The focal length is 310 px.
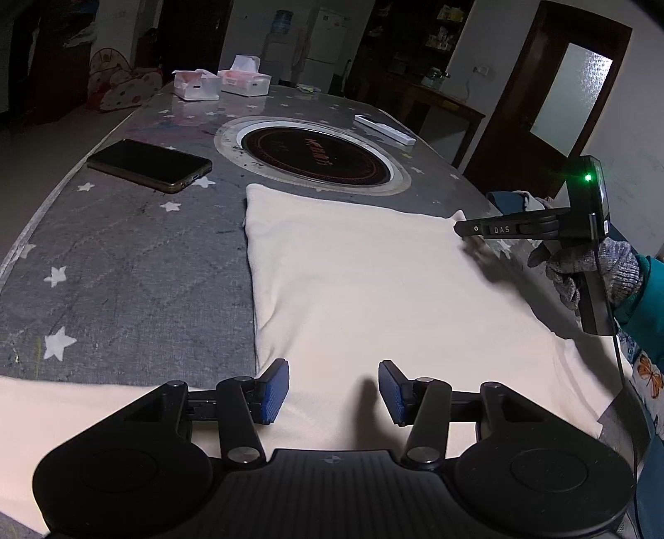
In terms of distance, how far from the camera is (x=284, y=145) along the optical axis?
0.439 m

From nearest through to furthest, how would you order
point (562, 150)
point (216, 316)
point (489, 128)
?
point (216, 316), point (562, 150), point (489, 128)

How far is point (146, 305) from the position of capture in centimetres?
17.5

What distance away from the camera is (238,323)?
0.189 m

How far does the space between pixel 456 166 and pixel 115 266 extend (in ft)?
9.179

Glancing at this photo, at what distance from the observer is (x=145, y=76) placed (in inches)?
81.66

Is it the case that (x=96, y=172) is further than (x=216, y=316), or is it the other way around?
(x=96, y=172)

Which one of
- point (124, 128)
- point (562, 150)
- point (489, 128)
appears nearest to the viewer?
point (124, 128)

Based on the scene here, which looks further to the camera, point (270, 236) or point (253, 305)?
point (270, 236)

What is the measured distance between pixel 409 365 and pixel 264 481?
0.523ft

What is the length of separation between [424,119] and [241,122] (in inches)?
114.21

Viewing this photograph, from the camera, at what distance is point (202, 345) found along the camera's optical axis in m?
0.170

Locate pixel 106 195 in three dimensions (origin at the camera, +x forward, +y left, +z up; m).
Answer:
(0.241, 0.234, 0.099)

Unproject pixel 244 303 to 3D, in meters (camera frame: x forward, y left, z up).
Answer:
(0.201, 0.060, -0.008)

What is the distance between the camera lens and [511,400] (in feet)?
0.255

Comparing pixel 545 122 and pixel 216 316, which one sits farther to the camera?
pixel 545 122

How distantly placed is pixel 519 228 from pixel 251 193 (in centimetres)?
26.4

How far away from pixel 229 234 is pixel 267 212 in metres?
0.044

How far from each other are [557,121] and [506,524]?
106.73 inches

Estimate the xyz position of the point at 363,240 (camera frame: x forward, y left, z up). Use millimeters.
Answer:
(286, -28, 48)

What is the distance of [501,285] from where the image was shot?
1.026ft

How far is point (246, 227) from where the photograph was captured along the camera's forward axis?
252 millimetres

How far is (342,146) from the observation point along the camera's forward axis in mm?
505
